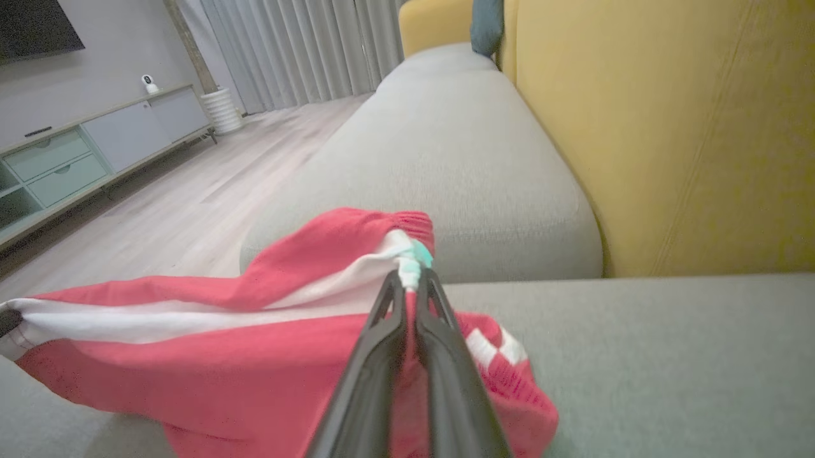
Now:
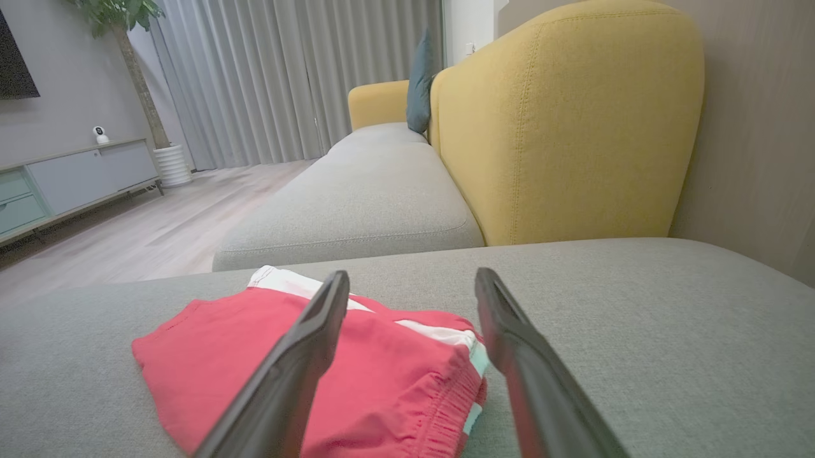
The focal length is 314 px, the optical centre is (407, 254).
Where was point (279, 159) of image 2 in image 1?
[327, 96]
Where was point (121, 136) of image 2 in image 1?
[169, 83]
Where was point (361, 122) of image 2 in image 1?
[414, 46]
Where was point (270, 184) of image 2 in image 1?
[319, 128]
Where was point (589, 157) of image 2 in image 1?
out of view
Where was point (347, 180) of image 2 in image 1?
[401, 138]
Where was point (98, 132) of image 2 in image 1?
[146, 81]
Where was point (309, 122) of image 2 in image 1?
[356, 50]
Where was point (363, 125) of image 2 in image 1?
[417, 50]
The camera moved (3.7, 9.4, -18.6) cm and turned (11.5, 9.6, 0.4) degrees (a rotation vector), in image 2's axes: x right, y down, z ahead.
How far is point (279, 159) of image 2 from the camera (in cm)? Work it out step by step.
Same point in image 1: (327, 96)
Lens distortion: small
Without the rotation = (327, 96) rotated by (-11.5, -9.6, -0.4) degrees = (276, 163)
Disparity in y = 163 - 159 = 4 px, too small to triangulate
Depth by eye: about 368.7 cm
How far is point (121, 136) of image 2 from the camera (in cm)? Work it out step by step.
Same point in image 1: (169, 83)
Lens distortion: too large to triangulate
Depth by eye: about 267.4 cm
